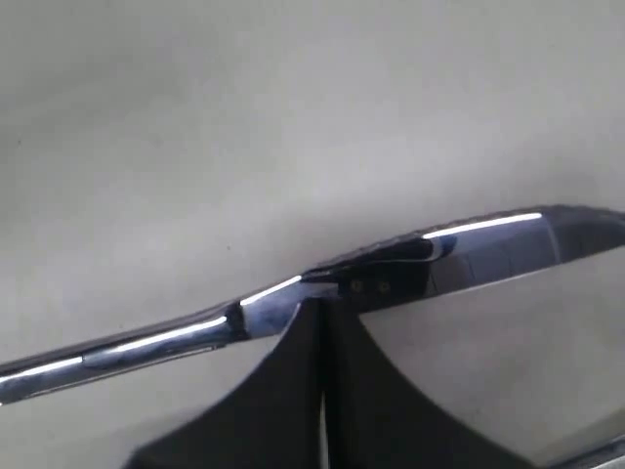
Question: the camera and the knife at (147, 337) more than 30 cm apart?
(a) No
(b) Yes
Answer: a

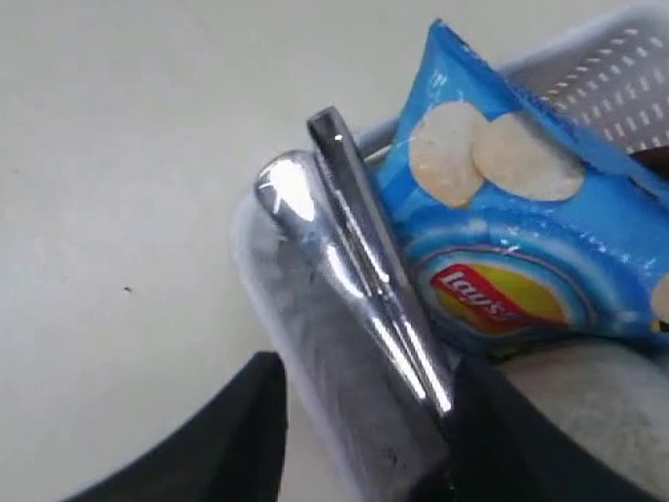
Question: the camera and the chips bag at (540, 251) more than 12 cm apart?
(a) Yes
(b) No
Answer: a

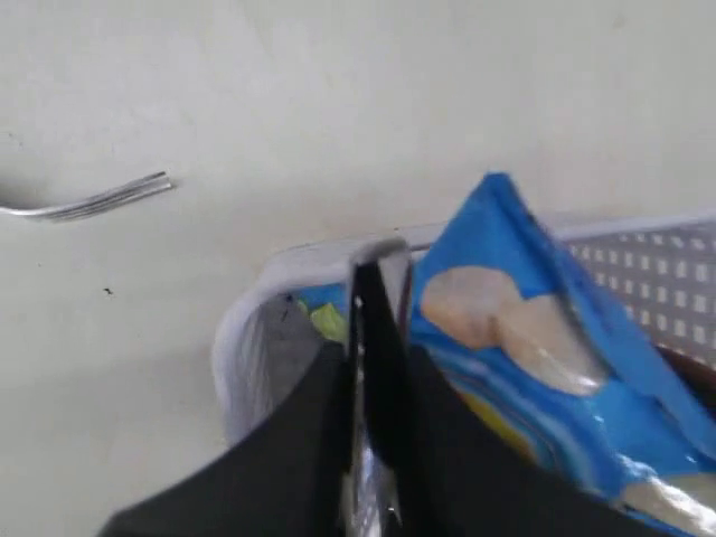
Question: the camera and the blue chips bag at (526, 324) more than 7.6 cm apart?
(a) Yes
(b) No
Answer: a

